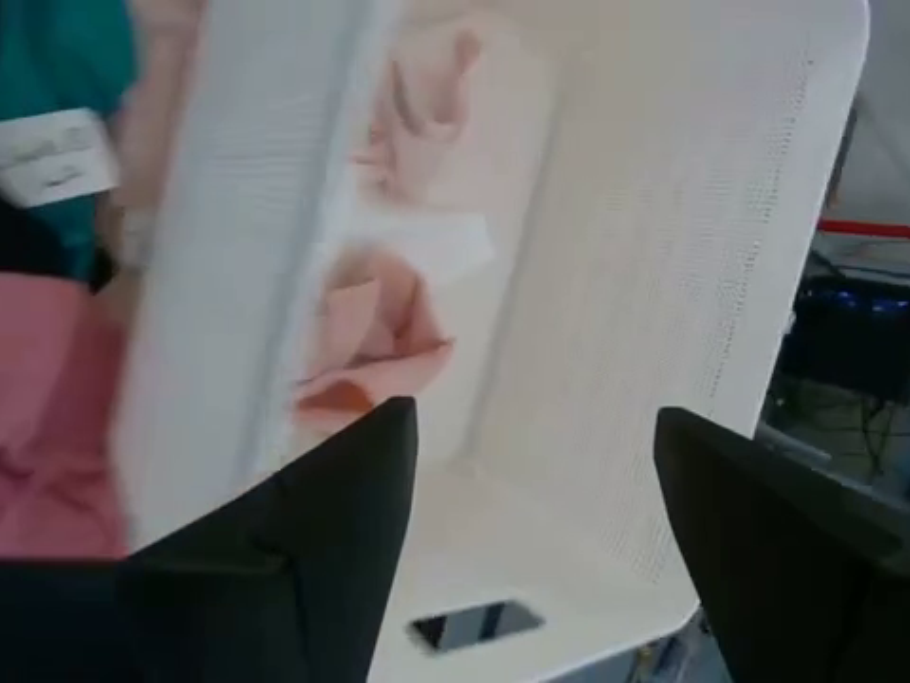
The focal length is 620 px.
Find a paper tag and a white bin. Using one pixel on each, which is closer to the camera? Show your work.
Paper tag: at (42, 158), depth ≈ 25.9 cm
White bin: at (708, 84), depth ≈ 40.6 cm
Comparison: 25.9 < 40.6
Closer to the camera: paper tag
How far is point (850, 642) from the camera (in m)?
0.06
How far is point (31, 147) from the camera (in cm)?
25.7
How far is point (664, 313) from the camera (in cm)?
41.2
